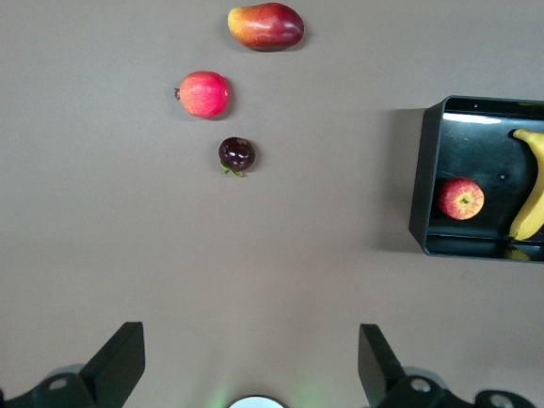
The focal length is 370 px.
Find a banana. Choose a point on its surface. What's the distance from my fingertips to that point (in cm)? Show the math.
Where the fingertips would meet: at (251, 342), depth ≈ 16.4 cm
Banana: at (542, 182), depth ≈ 60.5 cm
Ahead = object depth − fingertip depth = 60.5 − 16.4 = 44.1 cm
Right of the fingertips ≈ 46.0 cm
Down from the fingertips ≈ -10.0 cm
Distance = √(ahead² + right² + down²) = √(44.1² + 46.0² + (-10.0)²) = 64.5 cm
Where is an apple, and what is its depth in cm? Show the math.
Location: (461, 198)
Edge pixels: (454, 218), (467, 179)
Size in the image = √((467 − 454)² + (218 − 179)²) = 41 px
Real size ≈ 6.6 cm
Depth = focal length × real size ÷ size in the image = 370 × 6.6 ÷ 41 = 59.6 cm
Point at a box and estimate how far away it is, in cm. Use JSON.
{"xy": [424, 182], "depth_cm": 58.8}
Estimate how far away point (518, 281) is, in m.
0.67
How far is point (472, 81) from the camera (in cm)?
61.0
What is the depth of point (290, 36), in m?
0.57
